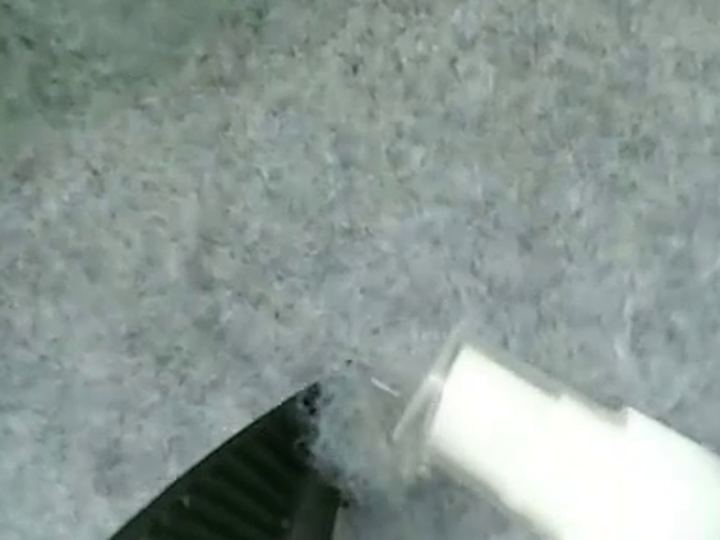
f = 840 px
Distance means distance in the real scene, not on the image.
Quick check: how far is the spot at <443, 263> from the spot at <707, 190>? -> 0.036 m
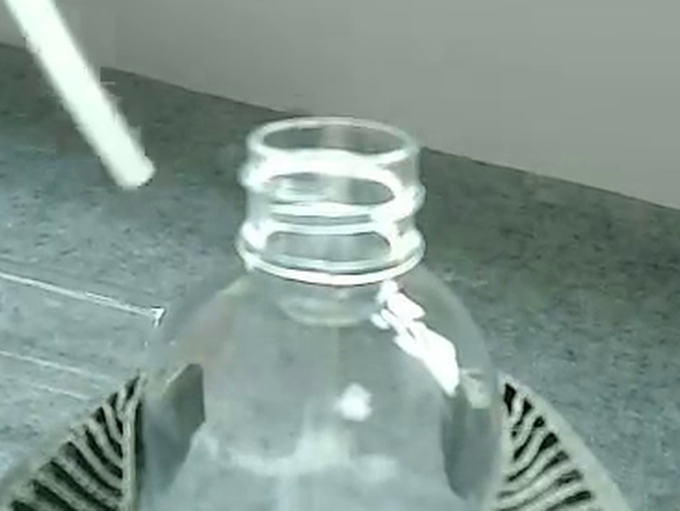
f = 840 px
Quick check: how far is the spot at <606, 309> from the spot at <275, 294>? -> 0.301 m
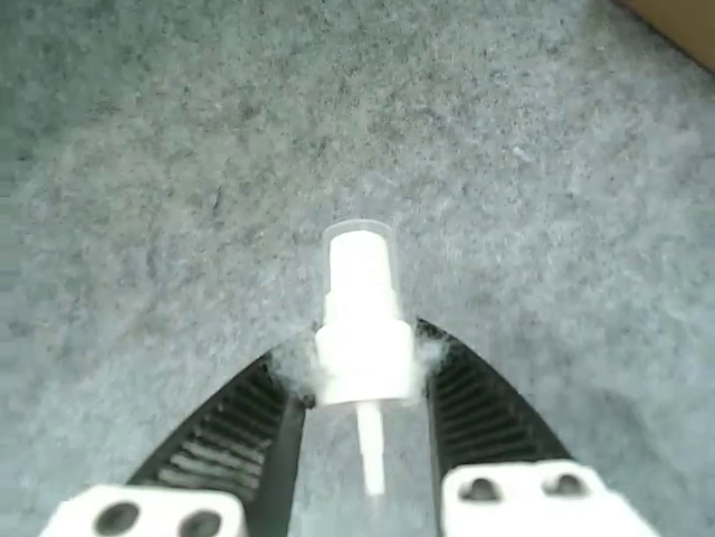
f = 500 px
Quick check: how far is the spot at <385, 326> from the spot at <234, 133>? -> 0.110 m
